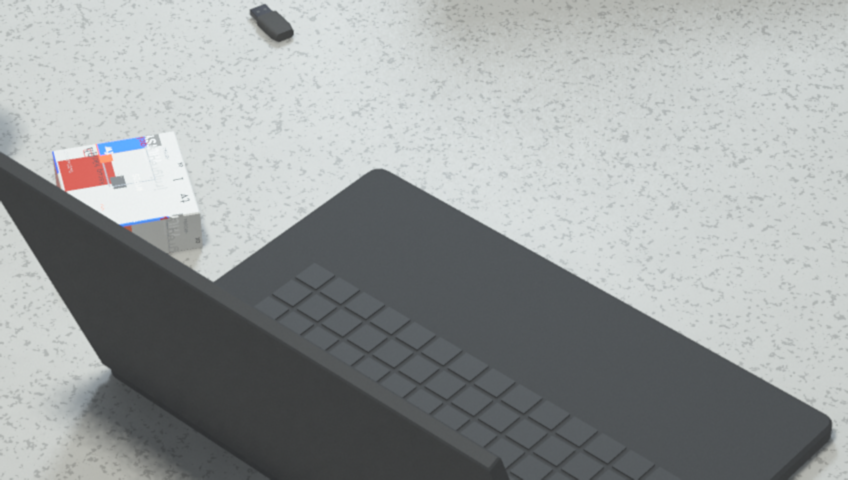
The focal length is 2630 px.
The range from the camera to the box at (136,187) is 5.0 ft.
Seen from the camera, the laptop at (415,334) lies at a depth of 4.8 ft.
In terms of distance to the camera, between the surface at (650,332) and the USB stick at (272,23) the larger belongs to the USB stick at (272,23).
Seen from the camera, the surface at (351,469) lies at a depth of 4.2 ft.
From the viewpoint of this photo, the surface at (70,209) is 4.1 ft away.
